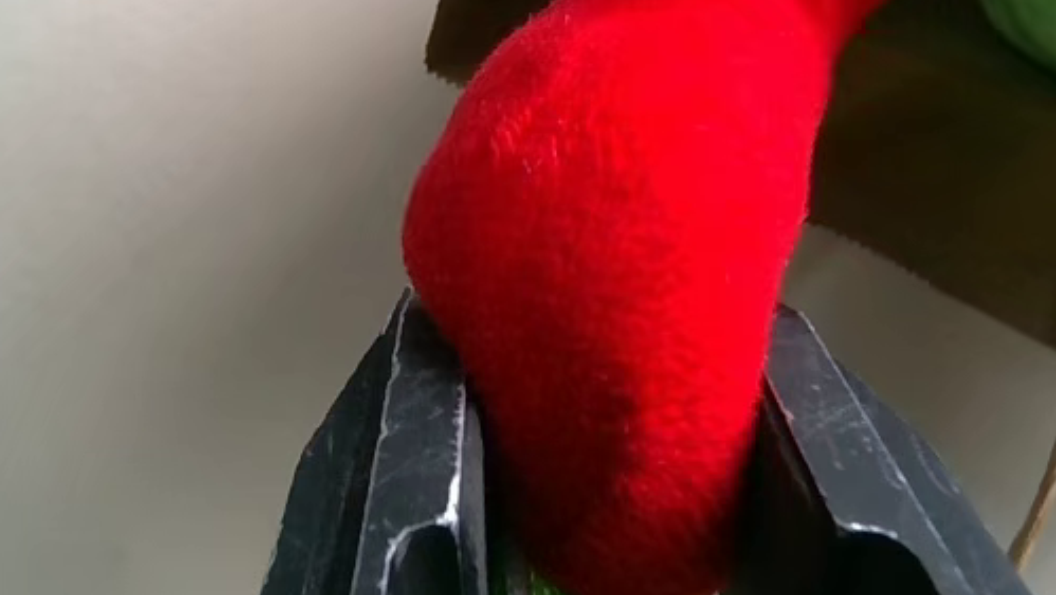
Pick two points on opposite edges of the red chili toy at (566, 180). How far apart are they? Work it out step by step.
Real size ≈ 3.0 cm
Opposite edges: (440, 135), (789, 261)
Size in pixels = √((789 - 440)² + (261 - 135)²) = 371 px
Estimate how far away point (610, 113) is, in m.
0.062
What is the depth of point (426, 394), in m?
0.064
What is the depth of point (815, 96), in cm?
8.1
